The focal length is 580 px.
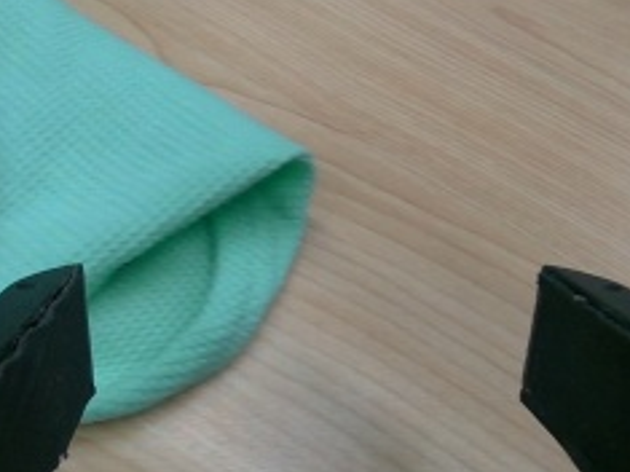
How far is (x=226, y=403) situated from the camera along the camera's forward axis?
136mm

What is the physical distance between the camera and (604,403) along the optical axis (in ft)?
0.265

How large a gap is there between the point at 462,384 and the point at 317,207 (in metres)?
0.062

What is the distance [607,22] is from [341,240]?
151 millimetres

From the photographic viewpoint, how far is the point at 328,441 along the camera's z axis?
13.5 centimetres

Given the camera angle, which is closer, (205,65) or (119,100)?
(119,100)

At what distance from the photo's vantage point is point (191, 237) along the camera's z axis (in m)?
0.149

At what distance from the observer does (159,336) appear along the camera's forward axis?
13.7cm

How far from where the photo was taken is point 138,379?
12.9 centimetres

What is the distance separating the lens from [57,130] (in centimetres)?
14.2

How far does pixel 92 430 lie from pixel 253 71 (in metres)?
0.125

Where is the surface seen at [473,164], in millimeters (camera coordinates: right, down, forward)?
(49, -22, 189)

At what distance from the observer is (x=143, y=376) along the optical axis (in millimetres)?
130

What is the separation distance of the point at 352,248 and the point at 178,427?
0.223 feet

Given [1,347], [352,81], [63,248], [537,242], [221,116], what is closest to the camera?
[1,347]

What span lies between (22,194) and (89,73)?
0.120 feet

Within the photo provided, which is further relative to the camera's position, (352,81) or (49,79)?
(352,81)

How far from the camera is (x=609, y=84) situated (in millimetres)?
219

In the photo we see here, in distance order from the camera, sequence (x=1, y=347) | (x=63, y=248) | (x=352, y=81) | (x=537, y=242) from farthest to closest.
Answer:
(x=352, y=81)
(x=537, y=242)
(x=63, y=248)
(x=1, y=347)

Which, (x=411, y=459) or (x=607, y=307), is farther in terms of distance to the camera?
(x=411, y=459)

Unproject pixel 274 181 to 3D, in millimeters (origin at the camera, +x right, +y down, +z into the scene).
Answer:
(-11, -15, 156)

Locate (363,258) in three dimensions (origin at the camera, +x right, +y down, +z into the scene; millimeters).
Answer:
(13, 6, 164)
